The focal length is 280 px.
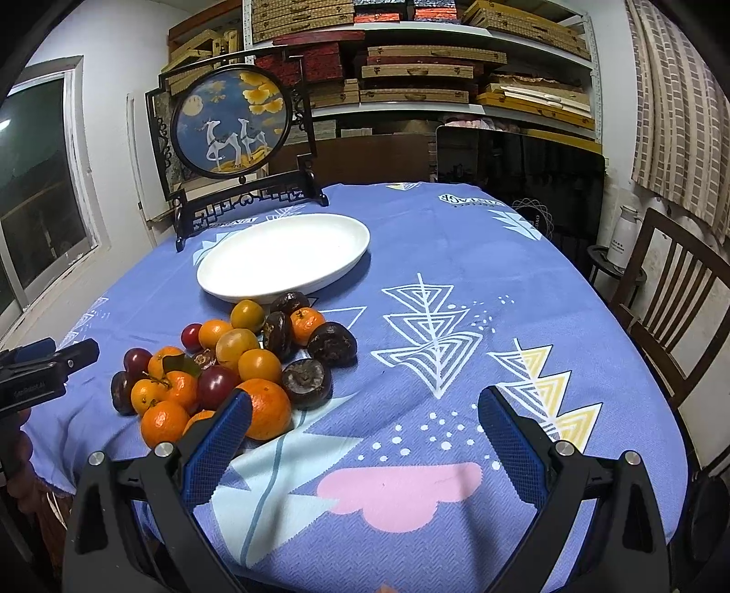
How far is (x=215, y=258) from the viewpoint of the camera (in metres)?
0.398

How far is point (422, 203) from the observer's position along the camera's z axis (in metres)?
0.605

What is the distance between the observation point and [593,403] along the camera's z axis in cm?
16.5

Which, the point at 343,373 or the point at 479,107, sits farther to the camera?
the point at 479,107

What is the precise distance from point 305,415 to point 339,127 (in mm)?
1458

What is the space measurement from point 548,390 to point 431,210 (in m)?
0.459

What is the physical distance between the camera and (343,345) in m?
0.226

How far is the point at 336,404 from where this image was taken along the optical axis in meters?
0.207

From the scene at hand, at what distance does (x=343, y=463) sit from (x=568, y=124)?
175.4cm

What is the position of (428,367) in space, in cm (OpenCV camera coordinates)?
(4.8, 4.5, 21.6)

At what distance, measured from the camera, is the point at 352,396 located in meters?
0.214

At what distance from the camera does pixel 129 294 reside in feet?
1.282

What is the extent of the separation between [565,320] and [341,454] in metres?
0.262

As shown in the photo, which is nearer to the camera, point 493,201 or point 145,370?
point 145,370

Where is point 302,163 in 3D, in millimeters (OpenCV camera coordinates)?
(-169, -388, 651)

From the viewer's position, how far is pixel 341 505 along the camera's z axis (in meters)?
0.135

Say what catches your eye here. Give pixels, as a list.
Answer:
- white kettle (623, 237)
- wooden chair (671, 292)

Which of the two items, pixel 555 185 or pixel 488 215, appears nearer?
pixel 488 215
